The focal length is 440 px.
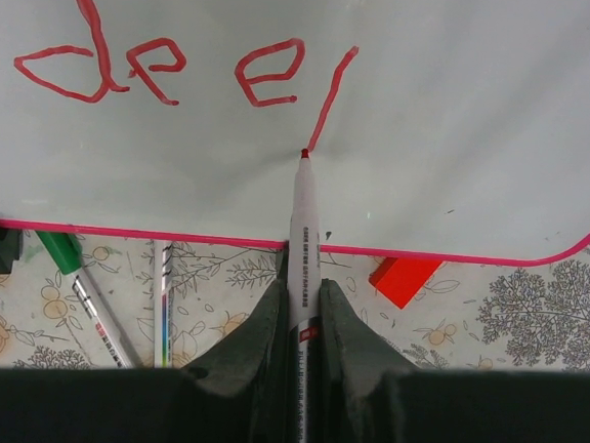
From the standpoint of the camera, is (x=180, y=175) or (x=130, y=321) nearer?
(x=180, y=175)

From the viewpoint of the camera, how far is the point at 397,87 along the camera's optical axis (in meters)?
0.158

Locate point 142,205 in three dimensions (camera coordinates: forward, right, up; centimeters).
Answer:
(21.1, -7.2, 0.7)

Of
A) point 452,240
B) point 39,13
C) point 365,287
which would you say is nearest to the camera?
point 39,13

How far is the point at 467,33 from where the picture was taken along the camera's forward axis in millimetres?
140

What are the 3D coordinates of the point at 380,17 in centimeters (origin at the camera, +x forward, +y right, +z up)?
(13.7, 2.6, 6.2)

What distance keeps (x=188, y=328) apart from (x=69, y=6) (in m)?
0.188

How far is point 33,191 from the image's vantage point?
7.98 inches

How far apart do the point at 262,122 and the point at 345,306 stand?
85mm

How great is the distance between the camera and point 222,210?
0.707 ft

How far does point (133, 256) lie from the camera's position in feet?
0.846

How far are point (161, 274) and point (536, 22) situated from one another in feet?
0.699

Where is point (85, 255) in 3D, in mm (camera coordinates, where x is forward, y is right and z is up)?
(253, -119, -20)

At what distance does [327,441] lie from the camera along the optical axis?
0.290 feet

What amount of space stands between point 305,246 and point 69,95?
0.101 m

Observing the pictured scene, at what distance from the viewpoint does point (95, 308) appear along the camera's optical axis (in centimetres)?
25.1

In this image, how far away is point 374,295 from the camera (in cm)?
28.6

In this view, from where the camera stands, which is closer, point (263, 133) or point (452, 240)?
point (263, 133)

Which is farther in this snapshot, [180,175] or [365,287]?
[365,287]

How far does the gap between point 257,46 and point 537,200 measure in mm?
151

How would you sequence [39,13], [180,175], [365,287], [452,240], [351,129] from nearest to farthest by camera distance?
1. [39,13]
2. [351,129]
3. [180,175]
4. [452,240]
5. [365,287]

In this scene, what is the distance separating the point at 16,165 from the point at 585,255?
0.350m

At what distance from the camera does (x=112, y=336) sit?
25.5cm
